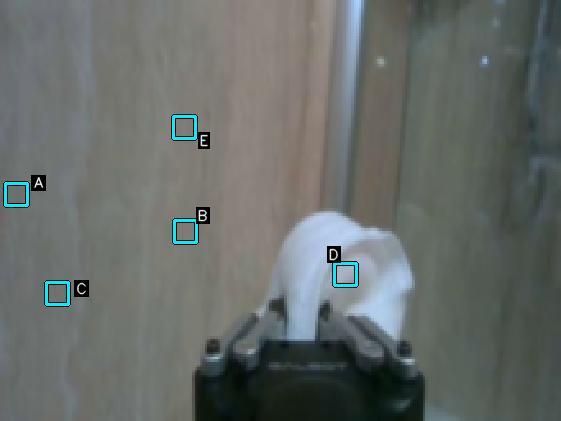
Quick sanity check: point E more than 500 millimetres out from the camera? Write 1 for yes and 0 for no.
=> 0
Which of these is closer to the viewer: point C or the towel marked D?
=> That's point C.
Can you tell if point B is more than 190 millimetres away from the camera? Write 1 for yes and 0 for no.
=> 1
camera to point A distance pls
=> Around 148 millimetres.
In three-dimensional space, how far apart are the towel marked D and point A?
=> Somewhere around 200 millimetres.
